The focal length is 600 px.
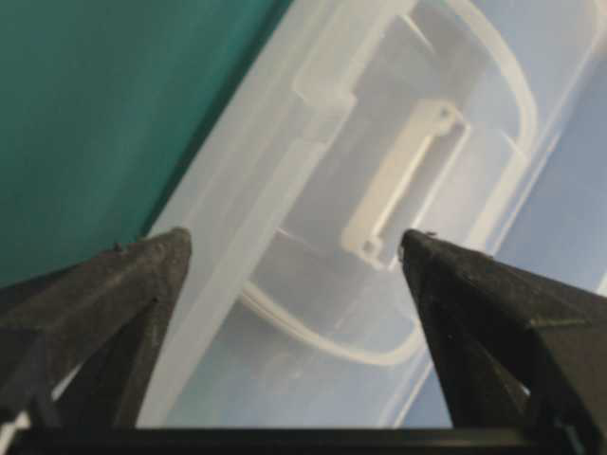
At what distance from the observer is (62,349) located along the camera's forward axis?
0.095m

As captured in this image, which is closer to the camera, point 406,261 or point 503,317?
point 503,317

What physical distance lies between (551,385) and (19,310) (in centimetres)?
8.5

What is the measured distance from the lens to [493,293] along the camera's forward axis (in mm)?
108

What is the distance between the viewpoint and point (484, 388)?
0.415 ft

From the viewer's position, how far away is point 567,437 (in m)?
0.084

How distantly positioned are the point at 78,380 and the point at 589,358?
0.100 meters

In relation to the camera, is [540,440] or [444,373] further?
[444,373]

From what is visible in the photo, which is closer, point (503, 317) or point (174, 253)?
point (503, 317)

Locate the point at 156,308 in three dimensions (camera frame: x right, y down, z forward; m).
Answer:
(-0.032, 0.020, 0.142)

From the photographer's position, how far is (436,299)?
5.55 inches

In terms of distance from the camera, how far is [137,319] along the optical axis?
0.139 meters

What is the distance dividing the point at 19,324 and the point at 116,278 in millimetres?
26

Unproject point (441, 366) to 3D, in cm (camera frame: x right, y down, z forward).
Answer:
(3.4, 3.2, 13.6)

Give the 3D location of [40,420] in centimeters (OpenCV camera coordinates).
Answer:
(-3.8, 3.0, 9.0)

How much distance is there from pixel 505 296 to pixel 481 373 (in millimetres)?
30

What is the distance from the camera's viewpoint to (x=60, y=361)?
0.312ft

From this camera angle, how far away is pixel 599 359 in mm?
88

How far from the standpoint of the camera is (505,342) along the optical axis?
101 mm

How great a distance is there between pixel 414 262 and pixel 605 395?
0.235 feet
